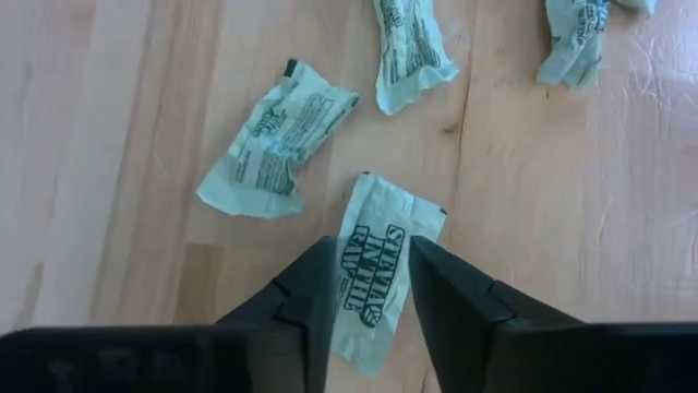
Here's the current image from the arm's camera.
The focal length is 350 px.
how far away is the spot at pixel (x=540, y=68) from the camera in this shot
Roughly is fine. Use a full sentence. The distance between the lens and the spot at pixel (x=540, y=68) is 12 centimetres.
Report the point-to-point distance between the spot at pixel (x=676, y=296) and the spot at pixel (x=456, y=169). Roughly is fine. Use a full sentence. The distance of the spot at pixel (x=676, y=296) from the spot at pixel (x=456, y=169) is about 9 centimetres.
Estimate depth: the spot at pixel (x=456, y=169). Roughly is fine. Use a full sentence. The spot at pixel (x=456, y=169) has a depth from the camera of 12 centimetres.
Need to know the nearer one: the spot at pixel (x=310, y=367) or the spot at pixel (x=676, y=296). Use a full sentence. Looking at the spot at pixel (x=310, y=367) and the spot at pixel (x=676, y=296), what sits nearer the lens is the spot at pixel (x=310, y=367).
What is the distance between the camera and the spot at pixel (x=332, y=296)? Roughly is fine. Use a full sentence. The scene depth at the spot at pixel (x=332, y=296) is 9 centimetres.
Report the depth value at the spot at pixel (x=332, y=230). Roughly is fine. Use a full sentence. The spot at pixel (x=332, y=230) sits 12 centimetres from the camera.
